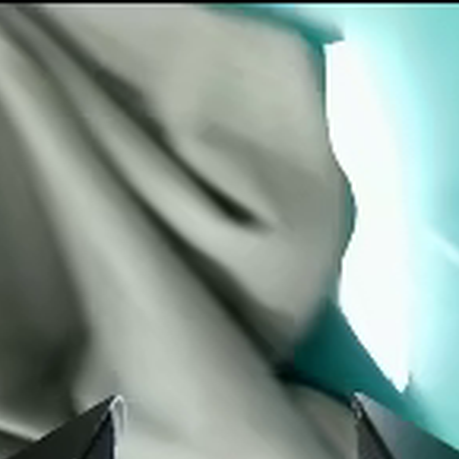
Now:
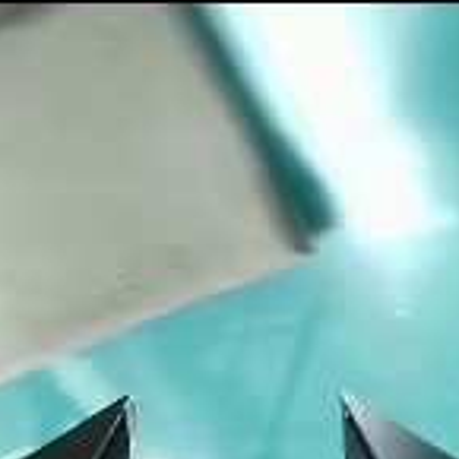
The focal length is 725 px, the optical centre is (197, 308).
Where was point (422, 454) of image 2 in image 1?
on the gripper
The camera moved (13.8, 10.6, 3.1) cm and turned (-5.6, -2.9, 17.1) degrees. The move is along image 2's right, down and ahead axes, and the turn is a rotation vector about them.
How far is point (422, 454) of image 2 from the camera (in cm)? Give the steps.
Match in image 1: it moves with the camera, so can't triangulate
Depth by eye ≈ 13.4 cm
